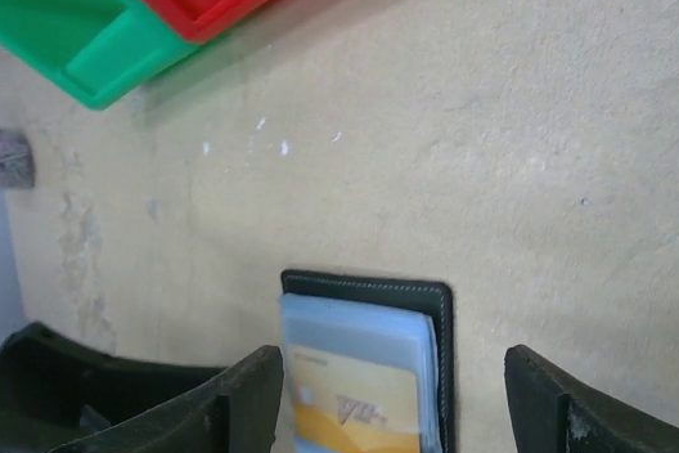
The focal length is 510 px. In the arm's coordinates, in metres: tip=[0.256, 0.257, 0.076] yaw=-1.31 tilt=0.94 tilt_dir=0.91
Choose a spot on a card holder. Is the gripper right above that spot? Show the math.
Card holder: pixel (430, 299)
Spot straight below the gripper: (497, 319)
Gap right in the picture ≈ -0.029 m
Gap up in the picture ≈ 0.005 m
Picture right, in the arm's axes = (cos(yaw), sin(yaw)) = (cos(-1.31), sin(-1.31)) = (0.258, -0.966)
Picture up, in the arm's axes = (-sin(yaw), cos(yaw)) = (0.966, 0.258)
Move = gap right × picture right + gap up × picture up = -0.029 × (0.258, -0.966) + 0.005 × (0.966, 0.258) = (-0.003, 0.029) m
Goal = tip + move = (0.256, 0.257) + (-0.003, 0.029) = (0.253, 0.286) m
Length of the move = √((-0.003)² + 0.029²) = 0.029 m
Lined up (within 0.02 m)? 0.029 ≥ 0.02, so no
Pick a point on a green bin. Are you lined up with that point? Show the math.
Green bin: pixel (109, 61)
Spot straight below the gripper: (497, 319)
Gap right in the picture ≈ -0.203 m
Gap up in the picture ≈ 0.119 m
Picture right, in the arm's axes = (cos(yaw), sin(yaw)) = (cos(-1.31), sin(-1.31)) = (0.258, -0.966)
Picture up, in the arm's axes = (-sin(yaw), cos(yaw)) = (0.966, 0.258)
Move = gap right × picture right + gap up × picture up = -0.203 × (0.258, -0.966) + 0.119 × (0.966, 0.258) = (0.063, 0.227) m
Goal = tip + move = (0.256, 0.257) + (0.063, 0.227) = (0.319, 0.484) m
Length of the move = √(0.063² + 0.227²) = 0.236 m
Lined up (within 0.02 m)? 0.236 ≥ 0.02, so no
